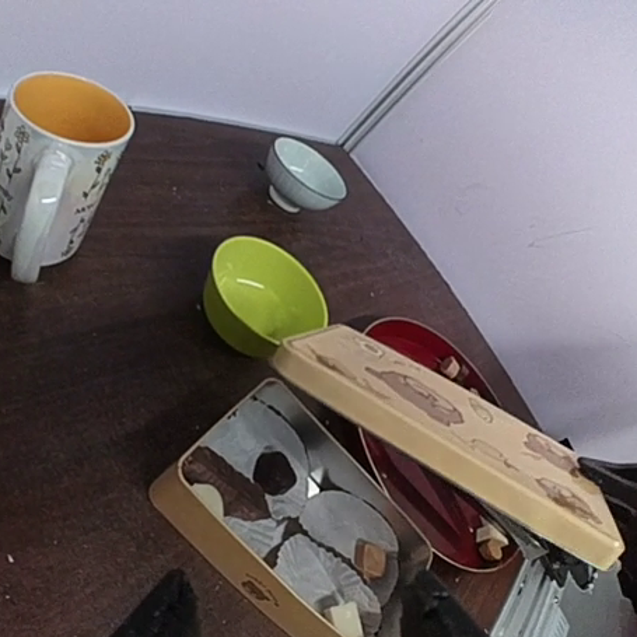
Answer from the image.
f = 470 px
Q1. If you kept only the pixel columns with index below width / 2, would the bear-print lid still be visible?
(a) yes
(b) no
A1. (b) no

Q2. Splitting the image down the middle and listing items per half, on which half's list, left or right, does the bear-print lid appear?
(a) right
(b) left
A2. (a) right

